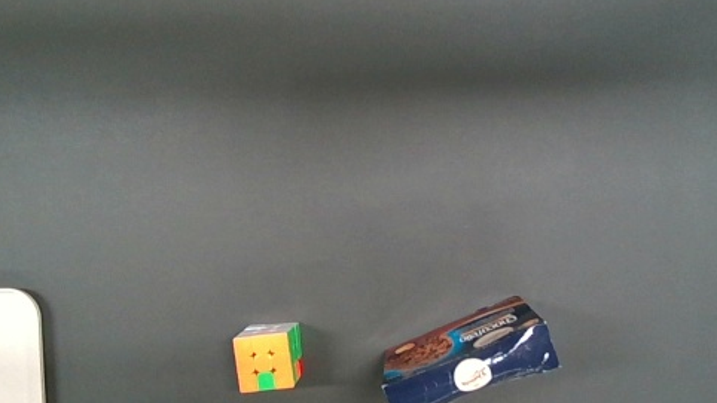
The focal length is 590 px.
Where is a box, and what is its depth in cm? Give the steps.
Location: (496, 344)
Opposite edges: (384, 389), (547, 327)
Span in pixels = √((547 - 384)² + (389 - 327)²) = 174 px
Physical span ≈ 15.6 cm
Depth = focal length × physical span / span in pixels = 590 × 15.6 / 174 = 52.9 cm
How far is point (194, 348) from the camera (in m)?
0.634
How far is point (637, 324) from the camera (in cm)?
62.4
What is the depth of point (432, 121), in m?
0.617
